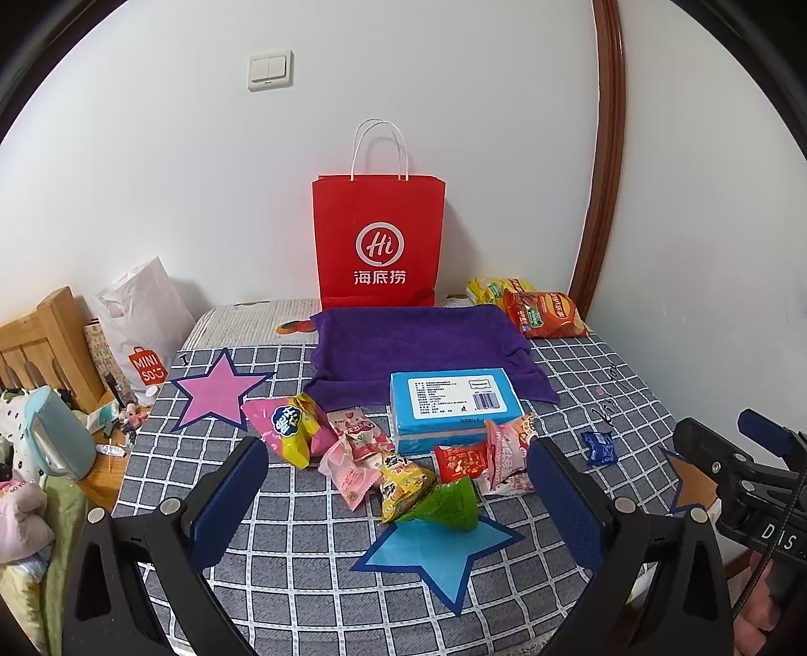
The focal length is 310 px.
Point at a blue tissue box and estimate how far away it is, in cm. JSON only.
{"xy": [438, 408], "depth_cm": 35.3}
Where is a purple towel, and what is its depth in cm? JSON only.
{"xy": [365, 344], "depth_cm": 53.5}
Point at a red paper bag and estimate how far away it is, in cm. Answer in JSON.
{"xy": [377, 226], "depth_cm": 50.3}
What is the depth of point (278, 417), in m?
0.33
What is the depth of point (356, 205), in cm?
47.4
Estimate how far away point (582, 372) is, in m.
0.51
